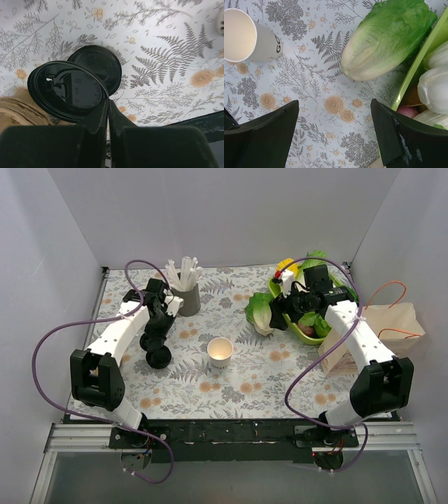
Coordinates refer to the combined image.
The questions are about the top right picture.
What's the distance between the gripper's fingertips and the lidless cream paper cup at <245, 35>? In cm, please.
25.2 cm

